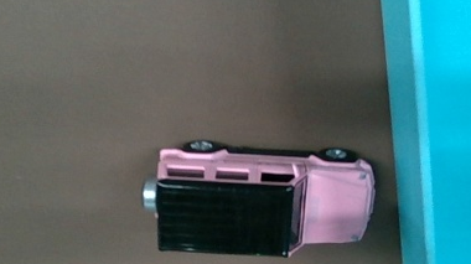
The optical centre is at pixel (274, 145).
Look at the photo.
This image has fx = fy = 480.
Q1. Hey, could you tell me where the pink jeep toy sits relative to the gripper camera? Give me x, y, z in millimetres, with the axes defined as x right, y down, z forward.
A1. (-28, 28, 250)

